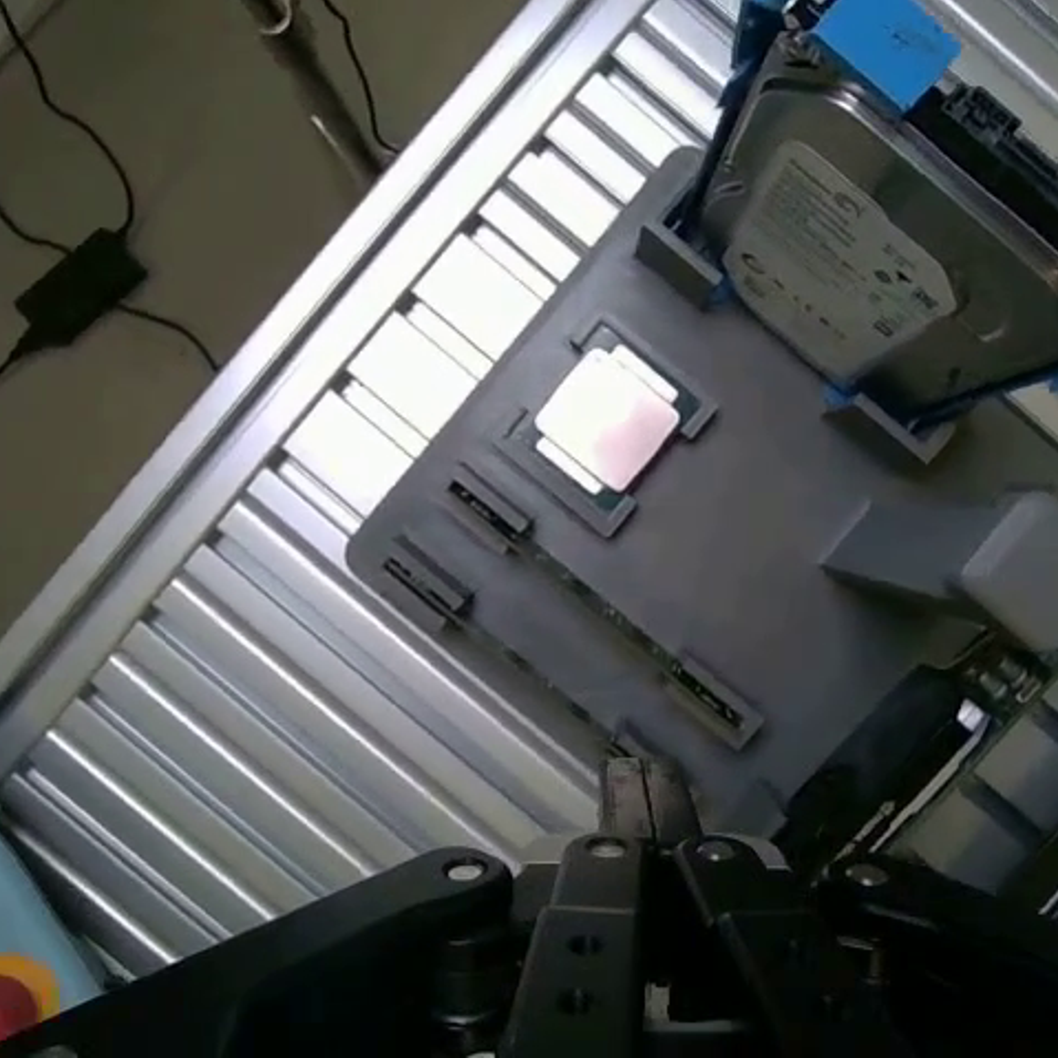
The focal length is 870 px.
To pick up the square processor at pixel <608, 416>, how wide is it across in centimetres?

4 cm wide.

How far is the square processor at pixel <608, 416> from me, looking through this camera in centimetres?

It's about 32 cm away.

